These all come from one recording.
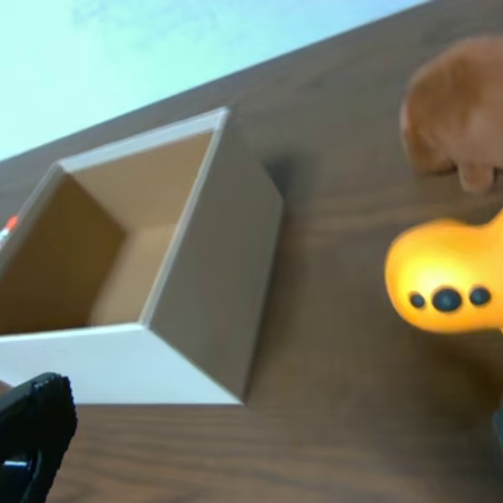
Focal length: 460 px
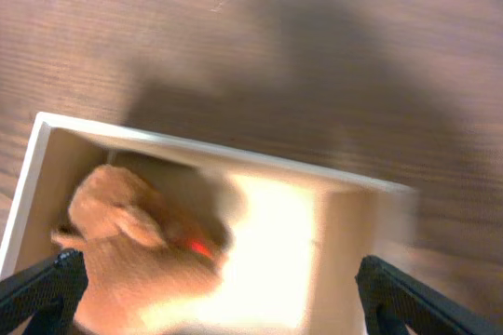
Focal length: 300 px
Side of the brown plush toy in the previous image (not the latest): right.
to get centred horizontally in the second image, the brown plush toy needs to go right.
